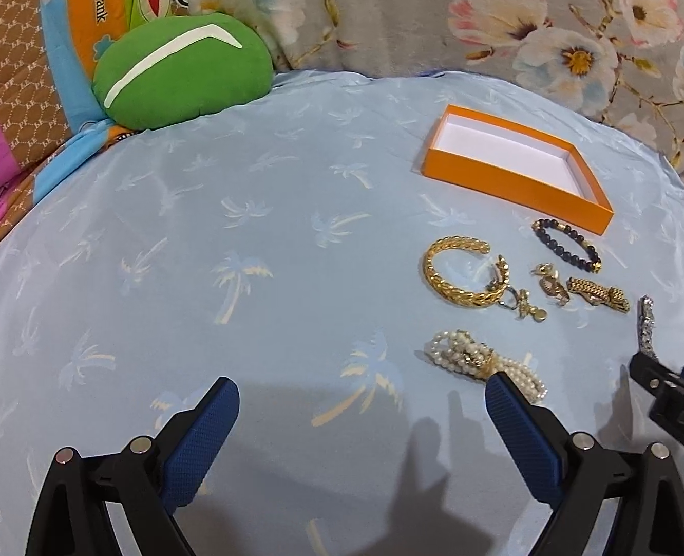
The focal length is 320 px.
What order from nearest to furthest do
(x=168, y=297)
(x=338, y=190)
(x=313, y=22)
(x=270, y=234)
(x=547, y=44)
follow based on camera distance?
(x=168, y=297), (x=270, y=234), (x=338, y=190), (x=547, y=44), (x=313, y=22)

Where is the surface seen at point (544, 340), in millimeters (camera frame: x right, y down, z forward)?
(123, 38, 161)

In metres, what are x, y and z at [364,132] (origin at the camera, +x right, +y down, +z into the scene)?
(0.027, -0.185, 0.372)

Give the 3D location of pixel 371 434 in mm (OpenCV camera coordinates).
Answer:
(13, 70, 129)

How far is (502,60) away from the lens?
43.7cm

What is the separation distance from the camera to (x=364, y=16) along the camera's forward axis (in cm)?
43.6

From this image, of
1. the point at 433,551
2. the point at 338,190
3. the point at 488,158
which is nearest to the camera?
the point at 433,551

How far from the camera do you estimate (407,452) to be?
0.401 ft

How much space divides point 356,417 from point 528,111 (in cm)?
55.0

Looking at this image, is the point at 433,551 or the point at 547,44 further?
the point at 547,44

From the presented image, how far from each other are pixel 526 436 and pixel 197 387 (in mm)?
145

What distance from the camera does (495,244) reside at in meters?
0.224

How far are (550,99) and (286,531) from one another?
729mm

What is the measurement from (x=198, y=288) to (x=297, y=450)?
117 millimetres

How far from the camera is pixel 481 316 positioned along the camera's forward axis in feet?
0.578

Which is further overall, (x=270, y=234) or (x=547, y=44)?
(x=547, y=44)

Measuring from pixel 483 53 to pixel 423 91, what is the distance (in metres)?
0.157

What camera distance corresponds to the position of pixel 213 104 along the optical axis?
1.504ft

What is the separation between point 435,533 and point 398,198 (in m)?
0.242

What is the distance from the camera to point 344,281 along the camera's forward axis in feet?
0.633

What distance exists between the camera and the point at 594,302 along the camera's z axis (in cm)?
18.0

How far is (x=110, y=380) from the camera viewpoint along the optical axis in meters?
0.138

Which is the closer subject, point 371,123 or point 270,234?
point 270,234
